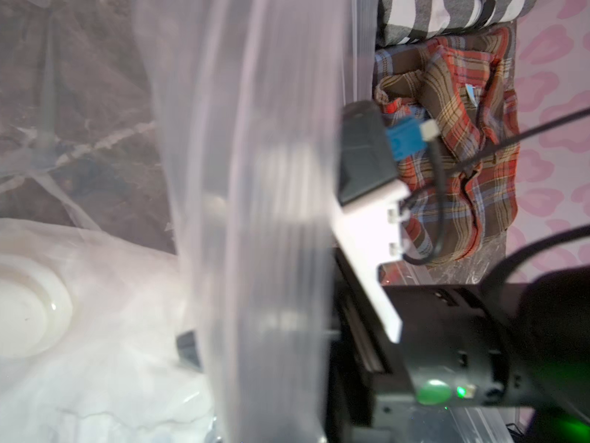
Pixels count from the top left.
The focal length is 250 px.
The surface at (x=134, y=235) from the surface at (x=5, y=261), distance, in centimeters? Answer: The straight-line distance between the surface at (x=134, y=235) and the surface at (x=5, y=261) is 7.1 cm.
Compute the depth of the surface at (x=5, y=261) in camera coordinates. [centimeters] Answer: In camera coordinates, the surface at (x=5, y=261) has a depth of 13.2 cm.
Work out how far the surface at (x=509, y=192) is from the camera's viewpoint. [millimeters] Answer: Looking through the camera, the surface at (x=509, y=192) is about 404 mm away.
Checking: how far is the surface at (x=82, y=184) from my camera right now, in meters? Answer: Looking through the camera, the surface at (x=82, y=184) is about 0.149 m away.
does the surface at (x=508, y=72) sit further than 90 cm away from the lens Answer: No
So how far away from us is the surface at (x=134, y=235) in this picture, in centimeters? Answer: Seen from the camera, the surface at (x=134, y=235) lies at a depth of 16.9 cm.
